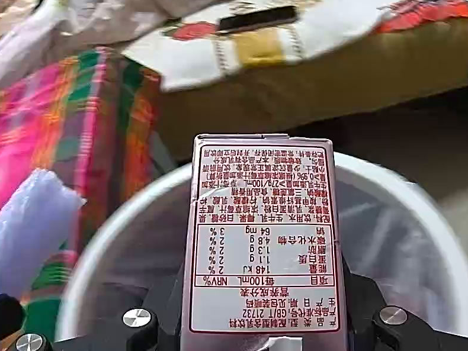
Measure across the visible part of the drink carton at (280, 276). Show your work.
Real span ≈ 3.5 cm
Opposite edges: (184, 276), (342, 276)
Apparent span = 342 - 184 = 158 px
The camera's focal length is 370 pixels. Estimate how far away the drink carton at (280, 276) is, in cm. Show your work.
Distance from the camera = focal length · real span / apparent span = 370 · 3.5 / 158 = 8.2 cm
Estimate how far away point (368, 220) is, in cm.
23.1
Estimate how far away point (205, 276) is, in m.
0.08
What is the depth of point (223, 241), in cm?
8.0
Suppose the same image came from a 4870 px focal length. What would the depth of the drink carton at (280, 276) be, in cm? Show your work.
Distance from the camera = focal length · real span / apparent span = 4870 · 3.5 / 158 = 107.9 cm
